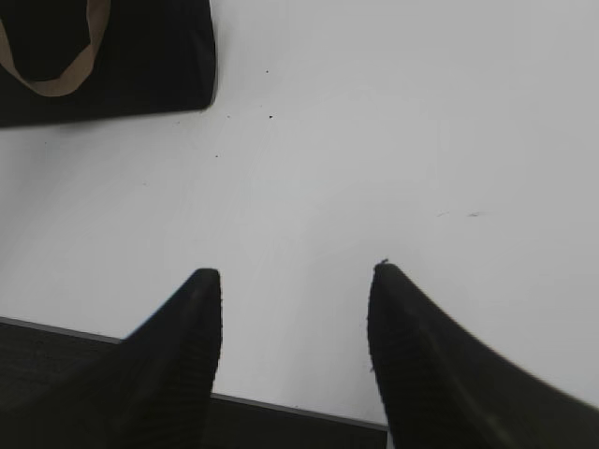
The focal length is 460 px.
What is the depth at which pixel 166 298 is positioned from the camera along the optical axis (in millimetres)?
334

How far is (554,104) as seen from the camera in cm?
43.7

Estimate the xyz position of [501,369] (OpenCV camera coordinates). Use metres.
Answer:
(0.032, 0.026, 0.074)

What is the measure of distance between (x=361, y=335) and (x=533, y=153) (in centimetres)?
22.7

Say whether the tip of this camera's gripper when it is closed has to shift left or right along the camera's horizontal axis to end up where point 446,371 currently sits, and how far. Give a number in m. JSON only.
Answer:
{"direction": "right", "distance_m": 0.024}

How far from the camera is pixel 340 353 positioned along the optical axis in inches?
12.21

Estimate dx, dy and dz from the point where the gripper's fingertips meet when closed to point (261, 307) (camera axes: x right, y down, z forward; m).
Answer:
(-0.028, 0.046, 0.208)

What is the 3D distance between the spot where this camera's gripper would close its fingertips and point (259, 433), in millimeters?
202

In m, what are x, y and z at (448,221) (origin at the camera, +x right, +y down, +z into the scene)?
(0.117, 0.011, 0.367)

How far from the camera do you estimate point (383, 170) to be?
0.396 m

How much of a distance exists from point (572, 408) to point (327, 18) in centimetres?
51.3

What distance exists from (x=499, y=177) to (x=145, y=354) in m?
0.370

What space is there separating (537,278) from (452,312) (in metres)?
0.072

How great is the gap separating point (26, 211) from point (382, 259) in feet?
0.952

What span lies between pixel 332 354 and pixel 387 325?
220 millimetres

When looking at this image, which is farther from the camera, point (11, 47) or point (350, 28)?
point (350, 28)

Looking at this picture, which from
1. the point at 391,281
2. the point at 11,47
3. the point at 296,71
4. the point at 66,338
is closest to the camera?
the point at 391,281

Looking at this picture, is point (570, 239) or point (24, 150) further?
point (24, 150)

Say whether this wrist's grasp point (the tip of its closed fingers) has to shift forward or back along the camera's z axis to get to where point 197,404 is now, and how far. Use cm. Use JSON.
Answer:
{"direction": "back", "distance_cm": 2.5}

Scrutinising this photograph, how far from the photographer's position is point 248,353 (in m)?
0.311

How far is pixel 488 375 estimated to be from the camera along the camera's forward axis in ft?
0.236

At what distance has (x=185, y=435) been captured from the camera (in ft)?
0.283

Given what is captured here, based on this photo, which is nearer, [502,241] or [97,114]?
[502,241]

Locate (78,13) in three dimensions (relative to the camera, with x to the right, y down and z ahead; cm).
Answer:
(-17.8, -15.4, 36.9)

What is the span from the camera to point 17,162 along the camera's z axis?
1.344 feet

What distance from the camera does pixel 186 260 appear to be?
1.153 feet

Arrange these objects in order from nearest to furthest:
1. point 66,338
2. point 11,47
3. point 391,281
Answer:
point 391,281, point 66,338, point 11,47
